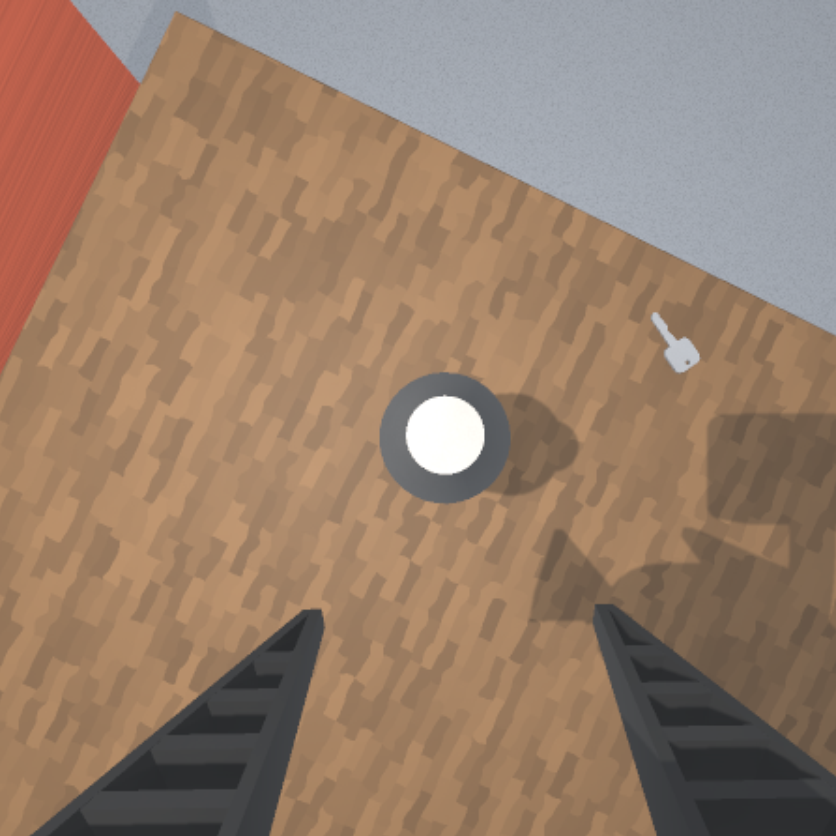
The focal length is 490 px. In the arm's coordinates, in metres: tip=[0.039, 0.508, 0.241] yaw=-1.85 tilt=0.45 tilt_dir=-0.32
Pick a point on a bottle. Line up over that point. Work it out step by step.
Bottle: at (444, 438)
Spot straight below the gripper: (448, 493)
Gap right in the image ≈ -0.002 m
Gap up in the image ≈ 0.041 m
Image right, in the arm's axes = (cos(yaw), sin(yaw)) = (cos(-1.85), sin(-1.85)) = (-0.276, -0.961)
Image up, in the arm's axes = (-sin(yaw), cos(yaw)) = (0.961, -0.276)
Move = gap right · image right + gap up · image up = -0.002 · (-0.276, -0.961) + 0.041 · (0.961, -0.276) = (0.040, -0.009) m
New position = tip + move = (0.039, 0.508) + (0.040, -0.009) = (0.079, 0.499) m
Distance to move = √(0.040² + (-0.009)²) = 0.041 m
Lined up before the move (within 0.02 m)? 0.041 ≥ 0.02, so no
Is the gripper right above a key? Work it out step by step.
Key: at (676, 348)
Spot straight below the gripper: (448, 493)
Gap right in the image ≈ 0.187 m
Gap up in the image ≈ 0.116 m
Image right, in the arm's axes = (cos(yaw), sin(yaw)) = (cos(-1.85), sin(-1.85)) = (-0.276, -0.961)
Image up, in the arm's axes = (-sin(yaw), cos(yaw)) = (0.961, -0.276)
Move = gap right · image right + gap up · image up = 0.187 · (-0.276, -0.961) + 0.116 · (0.961, -0.276) = (0.060, -0.212) m
New position = tip + move = (0.039, 0.508) + (0.060, -0.212) = (0.099, 0.296) m
Distance to move = √(0.060² + (-0.212)²) = 0.220 m
Lined up (within 0.02 m)? 0.220 ≥ 0.02, so no
